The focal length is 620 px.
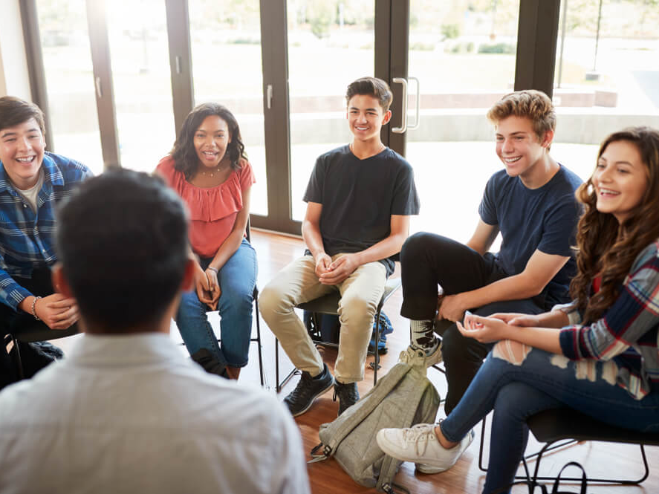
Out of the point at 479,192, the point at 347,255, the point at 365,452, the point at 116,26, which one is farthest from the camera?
the point at 116,26

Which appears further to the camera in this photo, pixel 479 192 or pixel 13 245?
pixel 479 192

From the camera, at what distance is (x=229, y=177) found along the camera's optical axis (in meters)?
2.70

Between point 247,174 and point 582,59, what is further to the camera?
point 582,59

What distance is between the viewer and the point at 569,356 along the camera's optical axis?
65.6 inches

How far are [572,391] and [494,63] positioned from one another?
239cm

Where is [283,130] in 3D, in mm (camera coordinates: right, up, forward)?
(-339, 856, 4537)

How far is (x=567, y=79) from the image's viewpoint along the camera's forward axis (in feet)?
10.9

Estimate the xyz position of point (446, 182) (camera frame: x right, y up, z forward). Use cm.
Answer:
(77, 43, 413)

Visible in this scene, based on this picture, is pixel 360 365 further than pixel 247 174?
No

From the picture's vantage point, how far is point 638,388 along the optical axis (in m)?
1.59

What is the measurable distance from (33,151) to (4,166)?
124 mm

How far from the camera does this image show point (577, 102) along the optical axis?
3.42 m

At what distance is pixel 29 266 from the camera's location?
7.80 feet

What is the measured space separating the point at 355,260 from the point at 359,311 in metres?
0.29

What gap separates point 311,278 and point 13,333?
1.12 m

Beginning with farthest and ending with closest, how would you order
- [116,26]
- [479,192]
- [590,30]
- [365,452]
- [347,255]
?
[116,26]
[479,192]
[590,30]
[347,255]
[365,452]

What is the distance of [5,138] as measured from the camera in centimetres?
225

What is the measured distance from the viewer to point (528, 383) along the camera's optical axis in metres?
1.71

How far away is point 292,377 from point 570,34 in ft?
7.41

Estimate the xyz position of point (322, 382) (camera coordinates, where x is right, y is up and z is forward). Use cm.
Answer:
(-3, -54, 246)

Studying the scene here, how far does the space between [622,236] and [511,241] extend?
0.60 metres

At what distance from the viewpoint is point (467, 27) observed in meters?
3.63
